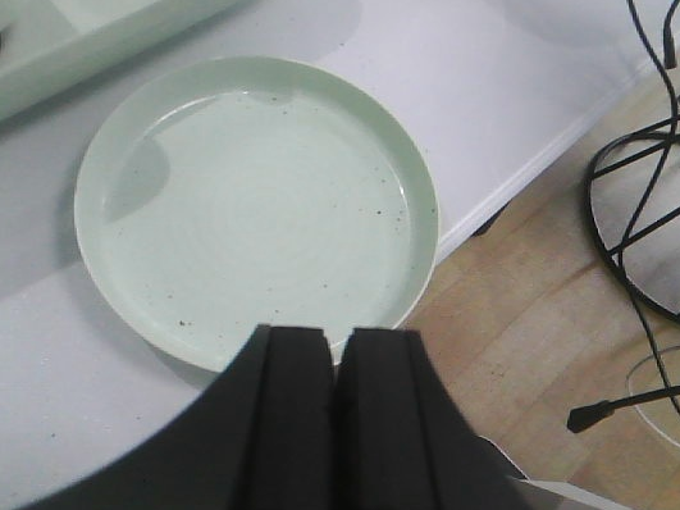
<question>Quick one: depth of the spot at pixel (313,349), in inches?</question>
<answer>4.2 in.</answer>
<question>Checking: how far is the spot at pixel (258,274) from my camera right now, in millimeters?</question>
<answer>322 mm.</answer>
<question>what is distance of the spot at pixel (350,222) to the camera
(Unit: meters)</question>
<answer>0.344 m.</answer>
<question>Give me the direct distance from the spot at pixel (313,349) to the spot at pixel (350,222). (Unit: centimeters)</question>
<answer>24.0 cm.</answer>
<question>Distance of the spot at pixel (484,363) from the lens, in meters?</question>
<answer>1.173 m.</answer>
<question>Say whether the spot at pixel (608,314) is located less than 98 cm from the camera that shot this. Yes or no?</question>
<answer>No.</answer>
